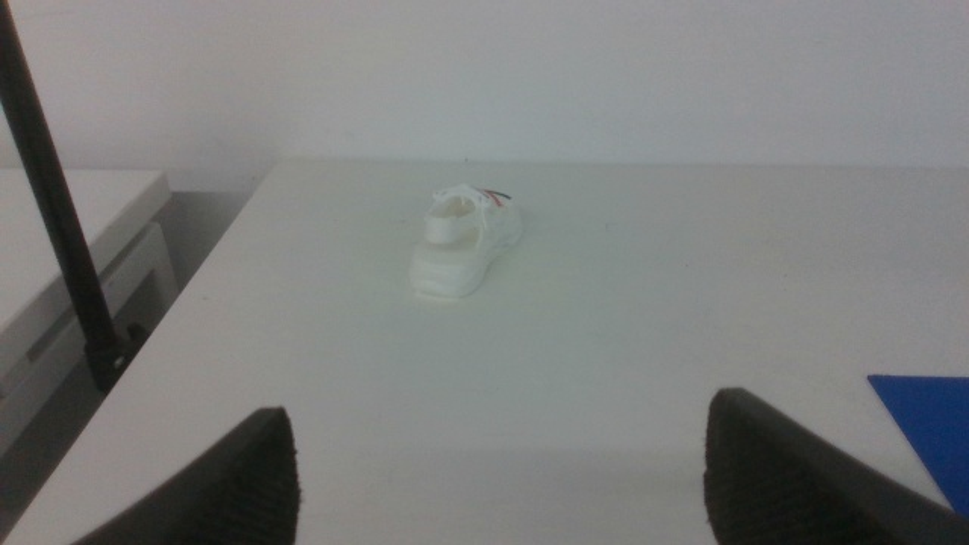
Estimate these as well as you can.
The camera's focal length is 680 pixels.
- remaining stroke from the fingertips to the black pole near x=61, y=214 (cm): 31.8
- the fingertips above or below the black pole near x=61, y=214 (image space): below
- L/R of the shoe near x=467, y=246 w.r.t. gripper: left
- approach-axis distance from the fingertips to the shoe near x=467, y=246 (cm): 34.7
